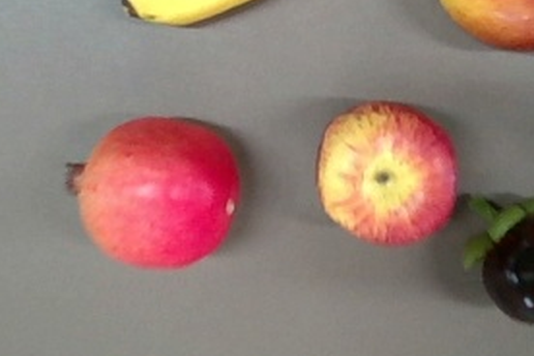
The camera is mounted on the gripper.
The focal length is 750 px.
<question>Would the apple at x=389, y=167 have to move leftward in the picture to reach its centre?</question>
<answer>yes</answer>
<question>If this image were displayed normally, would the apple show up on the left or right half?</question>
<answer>right</answer>
